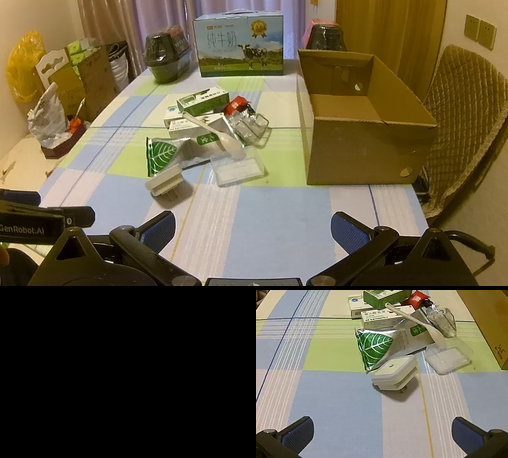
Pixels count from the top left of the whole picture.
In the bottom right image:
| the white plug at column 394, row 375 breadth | 7.5 cm |
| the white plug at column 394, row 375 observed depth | 31.3 cm |
